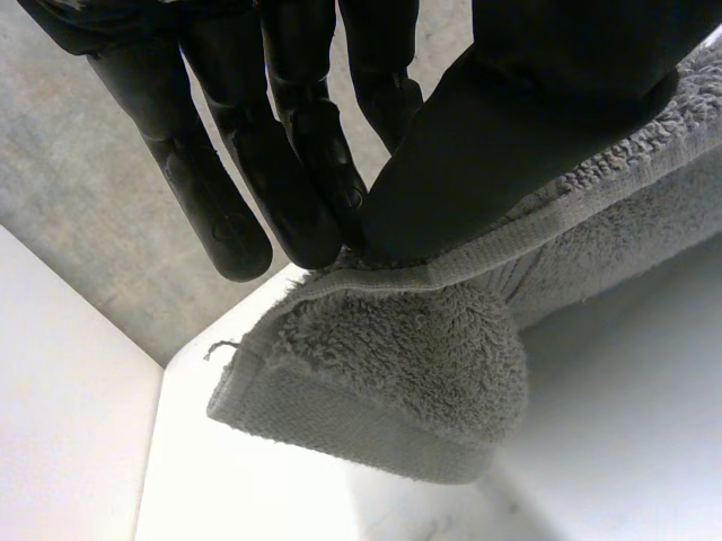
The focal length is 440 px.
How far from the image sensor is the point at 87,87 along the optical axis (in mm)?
613

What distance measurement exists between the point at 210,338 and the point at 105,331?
0.153 meters

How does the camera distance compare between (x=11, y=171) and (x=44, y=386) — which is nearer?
(x=44, y=386)

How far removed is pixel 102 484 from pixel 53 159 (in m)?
0.452

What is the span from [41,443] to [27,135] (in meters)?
0.429

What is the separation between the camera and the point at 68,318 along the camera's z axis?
60.5 cm

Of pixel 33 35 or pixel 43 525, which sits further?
pixel 33 35

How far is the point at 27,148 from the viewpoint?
61.3 centimetres

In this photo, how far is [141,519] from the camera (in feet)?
1.492

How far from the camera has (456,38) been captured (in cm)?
75.6

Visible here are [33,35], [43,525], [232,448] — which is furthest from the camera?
[33,35]

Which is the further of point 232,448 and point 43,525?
point 232,448

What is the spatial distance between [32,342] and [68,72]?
368 mm

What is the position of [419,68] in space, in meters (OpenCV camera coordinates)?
(0.097, -0.352, 0.751)

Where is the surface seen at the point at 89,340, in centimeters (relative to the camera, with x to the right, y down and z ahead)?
(-38.1, 9.3, 61.4)

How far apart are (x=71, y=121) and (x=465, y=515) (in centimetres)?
69.3

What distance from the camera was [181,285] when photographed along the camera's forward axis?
73.4 cm

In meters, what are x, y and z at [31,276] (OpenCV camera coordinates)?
(-0.451, 0.003, 0.598)

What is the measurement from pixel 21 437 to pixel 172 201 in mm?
389

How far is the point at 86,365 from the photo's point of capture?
22.38 inches

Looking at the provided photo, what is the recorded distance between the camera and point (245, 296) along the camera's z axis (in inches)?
30.43

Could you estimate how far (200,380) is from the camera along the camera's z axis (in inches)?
25.10

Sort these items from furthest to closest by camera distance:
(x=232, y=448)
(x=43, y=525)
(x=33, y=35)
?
(x=33, y=35) > (x=232, y=448) > (x=43, y=525)
